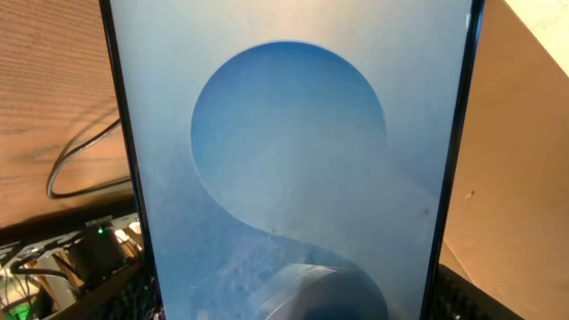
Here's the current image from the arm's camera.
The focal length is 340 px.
Lining up with the slim black-framed teal-screen phone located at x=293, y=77 — what's the left/right and up/down move for the gripper in metres? -> 0.001 right and 0.057 up
